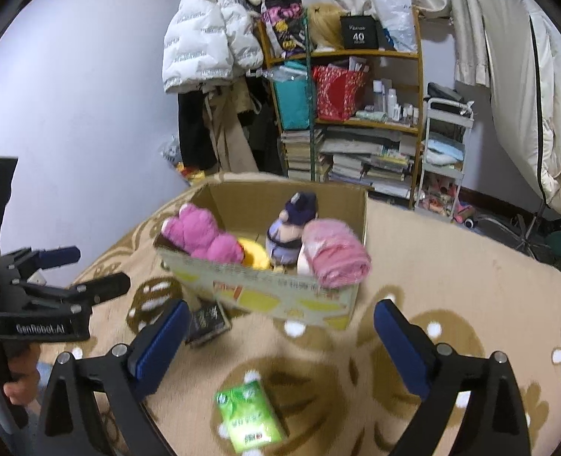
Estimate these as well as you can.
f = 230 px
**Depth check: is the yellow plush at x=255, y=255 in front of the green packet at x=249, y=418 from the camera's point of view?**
No.

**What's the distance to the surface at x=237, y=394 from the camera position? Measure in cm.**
19.2

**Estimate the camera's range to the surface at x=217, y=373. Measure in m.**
0.236

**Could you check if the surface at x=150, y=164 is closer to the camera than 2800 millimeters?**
Yes.

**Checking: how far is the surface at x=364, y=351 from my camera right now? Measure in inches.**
9.1

